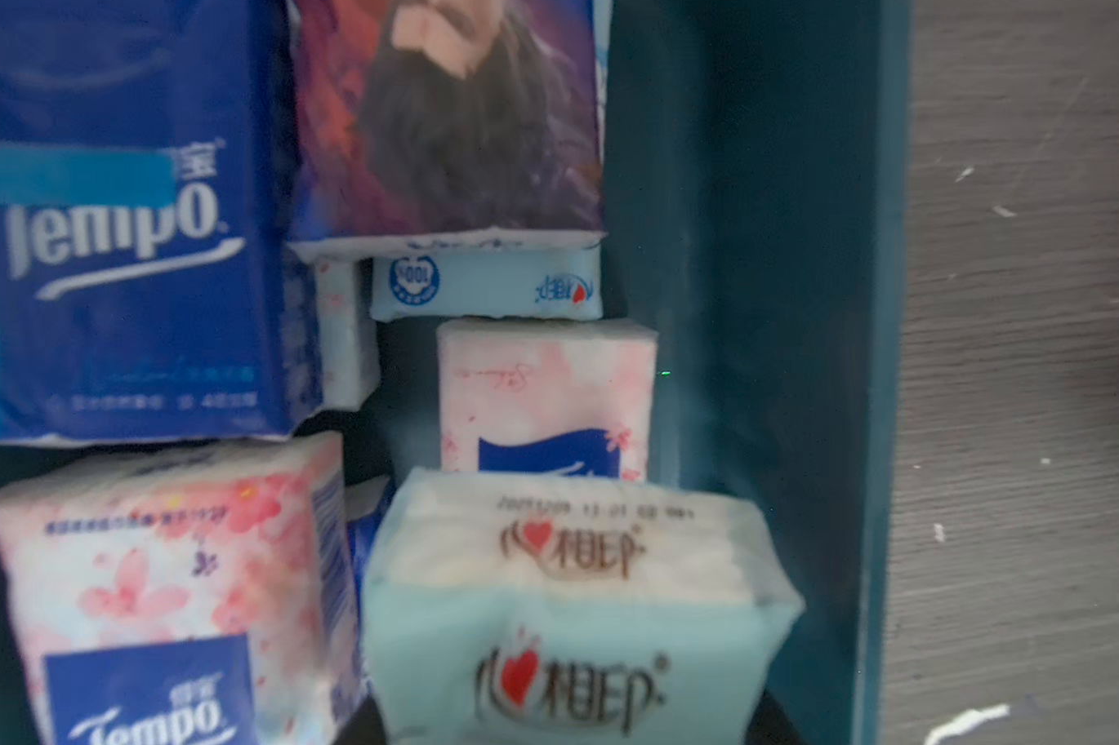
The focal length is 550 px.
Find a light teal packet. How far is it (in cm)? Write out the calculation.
Pixel: (573, 640)
Edge pixels: (366, 664), (770, 664)
Apparent span = 770 - 366 = 404 px
Actual span ≈ 4.3 cm
Distance = focal length × actual span / apparent span = 550 × 4.3 / 404 = 5.9 cm
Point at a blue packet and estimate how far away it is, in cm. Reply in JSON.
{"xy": [89, 173], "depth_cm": 8.1}
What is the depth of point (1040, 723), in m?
0.201
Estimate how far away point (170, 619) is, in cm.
9.1
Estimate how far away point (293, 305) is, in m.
0.093
